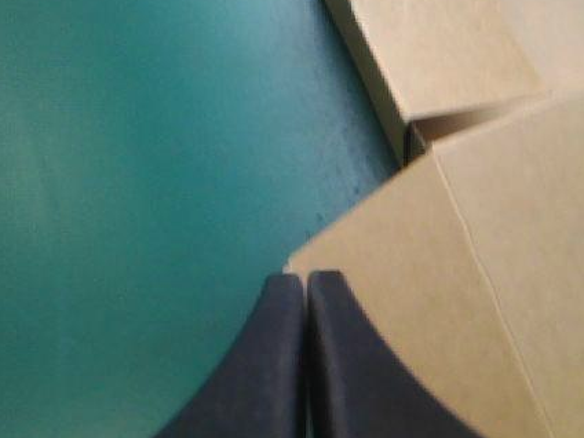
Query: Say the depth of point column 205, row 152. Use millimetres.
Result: 467 millimetres
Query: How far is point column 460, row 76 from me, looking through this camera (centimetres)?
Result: 35.3 centimetres
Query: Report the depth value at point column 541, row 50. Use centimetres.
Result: 44.9 centimetres
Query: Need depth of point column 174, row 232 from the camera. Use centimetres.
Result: 45.3 centimetres
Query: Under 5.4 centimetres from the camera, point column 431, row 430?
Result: no
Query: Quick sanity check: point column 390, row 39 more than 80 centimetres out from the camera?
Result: no
